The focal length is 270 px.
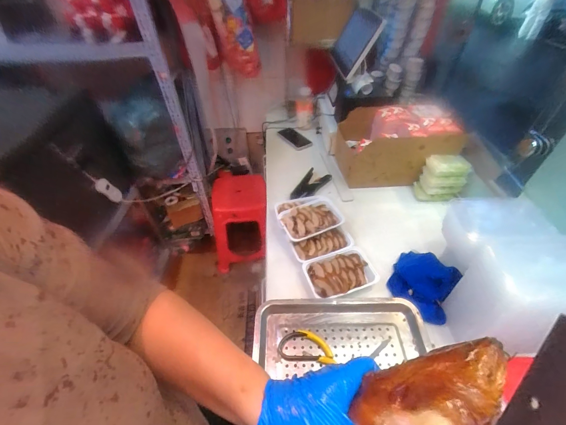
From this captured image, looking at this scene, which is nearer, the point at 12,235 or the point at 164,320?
the point at 12,235

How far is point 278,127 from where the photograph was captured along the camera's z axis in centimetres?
126.7

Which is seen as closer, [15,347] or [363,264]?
[15,347]

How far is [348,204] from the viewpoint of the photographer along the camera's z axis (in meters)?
0.868

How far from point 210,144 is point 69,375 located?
1616 millimetres

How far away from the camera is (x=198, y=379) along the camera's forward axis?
0.898 ft

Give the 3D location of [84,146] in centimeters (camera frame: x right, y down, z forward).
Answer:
(-86.6, -28.9, 117.2)

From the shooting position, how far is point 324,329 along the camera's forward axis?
55.6 centimetres

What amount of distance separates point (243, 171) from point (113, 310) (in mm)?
1449

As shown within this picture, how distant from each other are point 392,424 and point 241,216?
3.732 feet

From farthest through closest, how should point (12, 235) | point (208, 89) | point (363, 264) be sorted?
1. point (208, 89)
2. point (363, 264)
3. point (12, 235)

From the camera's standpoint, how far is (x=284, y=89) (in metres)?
1.326

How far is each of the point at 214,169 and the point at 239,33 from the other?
818 millimetres

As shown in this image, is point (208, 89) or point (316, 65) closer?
point (316, 65)

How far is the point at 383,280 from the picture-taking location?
26.63 inches

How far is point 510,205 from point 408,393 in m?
0.527

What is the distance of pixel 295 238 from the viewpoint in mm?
708

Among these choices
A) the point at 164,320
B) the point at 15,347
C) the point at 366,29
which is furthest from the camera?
the point at 366,29

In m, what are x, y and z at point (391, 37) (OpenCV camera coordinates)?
(0.375, -0.604, 0.930)

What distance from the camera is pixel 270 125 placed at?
50.70 inches

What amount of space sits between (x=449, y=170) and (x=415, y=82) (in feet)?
1.341

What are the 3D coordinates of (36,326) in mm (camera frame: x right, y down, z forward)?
(-159, 74, 173)

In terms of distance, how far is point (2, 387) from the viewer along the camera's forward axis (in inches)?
5.93
